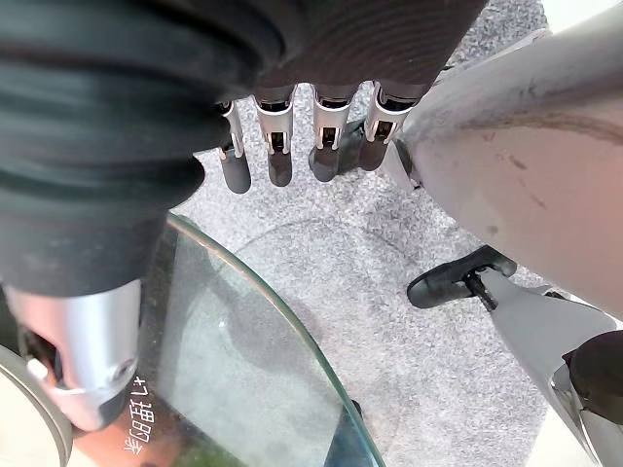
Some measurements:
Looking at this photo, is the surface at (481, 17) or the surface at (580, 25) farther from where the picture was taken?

the surface at (481, 17)

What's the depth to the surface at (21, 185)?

3.9 cm

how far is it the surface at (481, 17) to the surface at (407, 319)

53.7 cm

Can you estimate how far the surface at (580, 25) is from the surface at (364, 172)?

51.1 cm

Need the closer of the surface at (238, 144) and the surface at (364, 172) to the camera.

the surface at (238, 144)

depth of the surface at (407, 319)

64.7 cm

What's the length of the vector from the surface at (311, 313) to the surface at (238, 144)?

57.8 cm

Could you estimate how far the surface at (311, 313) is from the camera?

68.1 cm

